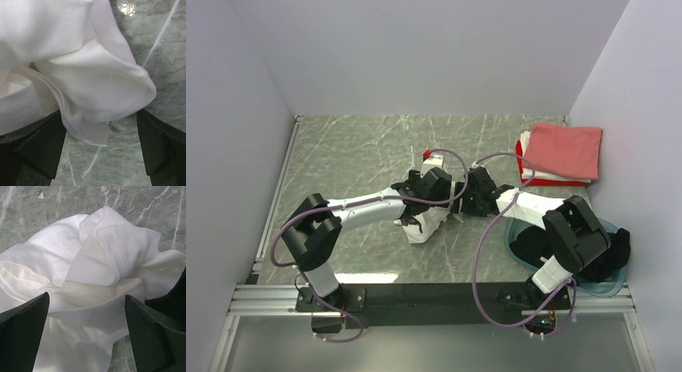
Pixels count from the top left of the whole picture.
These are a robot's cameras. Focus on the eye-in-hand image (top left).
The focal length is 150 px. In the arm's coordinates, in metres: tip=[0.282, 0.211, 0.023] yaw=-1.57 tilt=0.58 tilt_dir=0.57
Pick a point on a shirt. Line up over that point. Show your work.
Shirt: at (92, 85)
Where the gripper would land: (101, 111)
Offset right in the image ≈ 0.002 m
Offset up in the image ≈ 0.035 m
Image right, in the arm's axes = (cos(yaw), sin(yaw)) = (cos(-1.57), sin(-1.57)) = (0.001, -1.000)
Image up, in the arm's axes = (-sin(yaw), cos(yaw)) = (1.000, 0.001)
Move = offset right × image right + offset up × image up = 0.002 × (0.001, -1.000) + 0.035 × (1.000, 0.001) = (0.035, -0.002) m
Target = tip + move = (0.282, 0.211) + (0.035, -0.002) = (0.317, 0.209) m
Length of the move = √(0.035² + (-0.002)²) = 0.035 m
Already lined up (within 0.02 m)? 0.035 ≥ 0.02, so no
